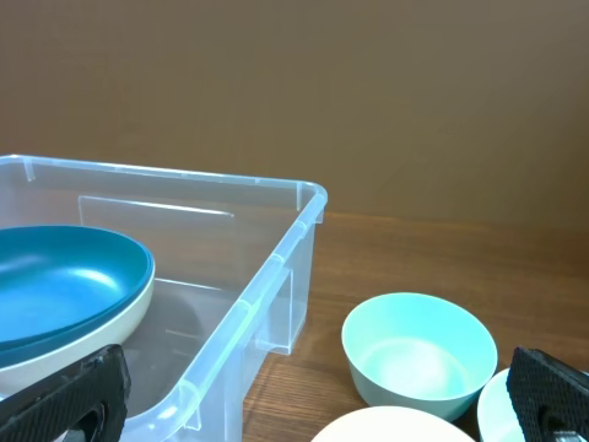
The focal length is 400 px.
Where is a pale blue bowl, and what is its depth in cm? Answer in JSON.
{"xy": [419, 344], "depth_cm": 36.5}
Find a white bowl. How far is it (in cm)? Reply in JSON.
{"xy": [6, 379], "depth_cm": 26.3}
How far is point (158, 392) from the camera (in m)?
0.315
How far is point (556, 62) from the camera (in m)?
0.510
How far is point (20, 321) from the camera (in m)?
0.357
